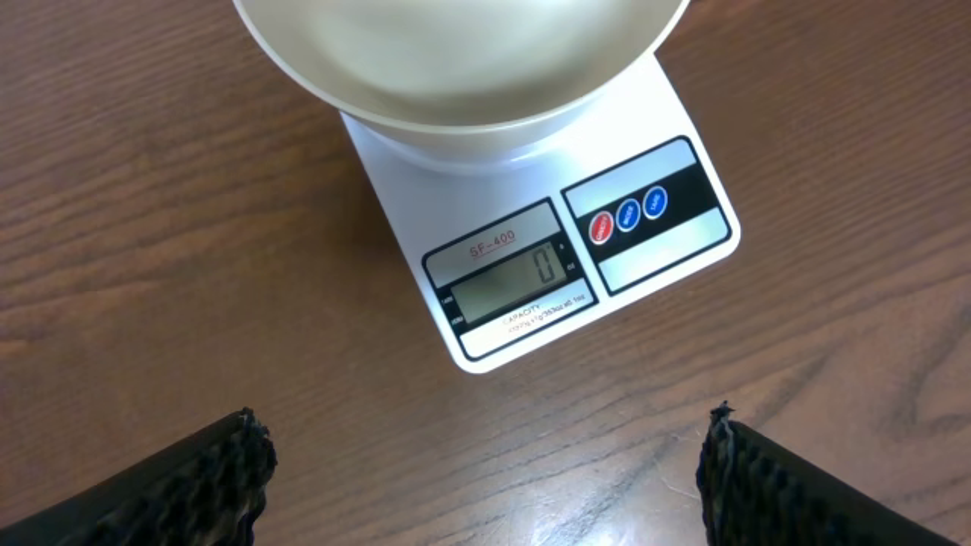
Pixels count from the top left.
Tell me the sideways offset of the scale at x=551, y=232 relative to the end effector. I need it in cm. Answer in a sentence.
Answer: The arm's lateral step to align the jaws with the scale is 2.9 centimeters right.
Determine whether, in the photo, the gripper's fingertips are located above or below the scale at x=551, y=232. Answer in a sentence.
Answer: In the photo, the gripper's fingertips are below the scale at x=551, y=232.
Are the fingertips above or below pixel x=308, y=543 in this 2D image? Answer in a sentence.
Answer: In the 2D image, the fingertips are above pixel x=308, y=543.
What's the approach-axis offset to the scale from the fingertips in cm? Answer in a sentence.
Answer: Ignoring sideways offset, the scale is ahead of the fingertips along the approach axis by 14.6 centimeters.
